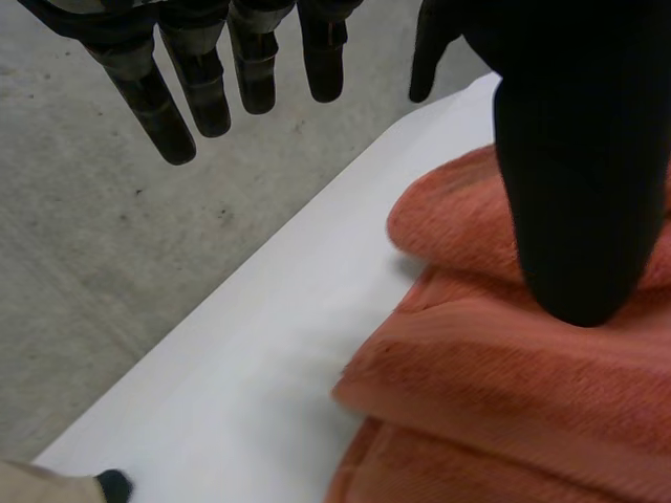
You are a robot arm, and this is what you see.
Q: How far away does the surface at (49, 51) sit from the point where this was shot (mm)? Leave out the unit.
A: 475
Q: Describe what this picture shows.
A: Black robotic fingers hang over a folded orange-red cloth on a white surface, with a grey concrete-looking floor beyond.
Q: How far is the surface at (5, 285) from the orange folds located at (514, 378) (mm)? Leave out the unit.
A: 523
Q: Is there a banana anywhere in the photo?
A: No, there isn't one.
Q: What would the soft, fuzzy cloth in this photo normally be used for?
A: A cloth like this is normally used for drying or wiping things.
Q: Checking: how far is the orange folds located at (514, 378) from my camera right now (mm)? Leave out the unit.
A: 151
